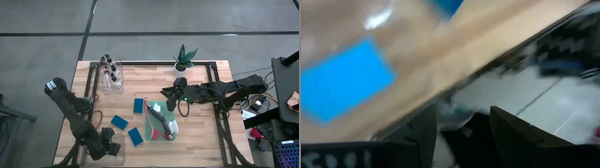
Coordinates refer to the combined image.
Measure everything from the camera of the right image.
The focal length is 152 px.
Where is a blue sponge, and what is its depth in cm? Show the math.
Location: (343, 86)
Endpoints: (327, 57), (355, 105)
Size in pixels = √((355 − 327)² + (105 − 57)²) = 56 px
True size ≈ 7.0 cm
Distance = focal length × true size / size in pixels = 152 × 7.0 / 56 = 19.0 cm
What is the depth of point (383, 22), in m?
0.191
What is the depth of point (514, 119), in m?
0.082
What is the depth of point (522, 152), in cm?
6.7
